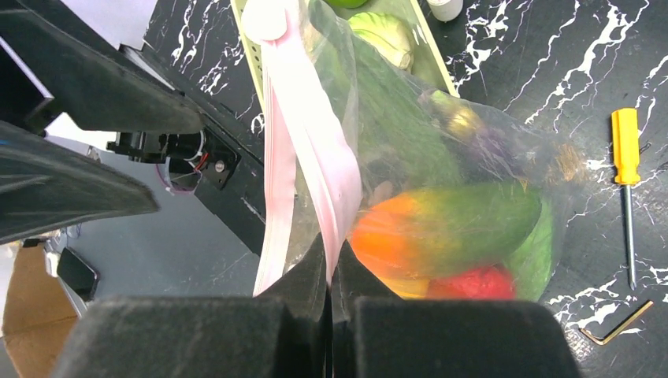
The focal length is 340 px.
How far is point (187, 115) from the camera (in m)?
0.168
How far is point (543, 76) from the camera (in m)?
0.347
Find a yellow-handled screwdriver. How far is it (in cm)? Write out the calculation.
Position in the image: (625, 117)
Opposite edges: (624, 108), (633, 289)
Apparent span = sqrt((633 - 624)^2 + (289 - 108)^2) = 181 px
Physical span ≈ 16.4 cm
Distance from the camera = focal length * physical span / apparent span = 340 * 16.4 / 181 = 30.8 cm
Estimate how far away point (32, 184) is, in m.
0.124
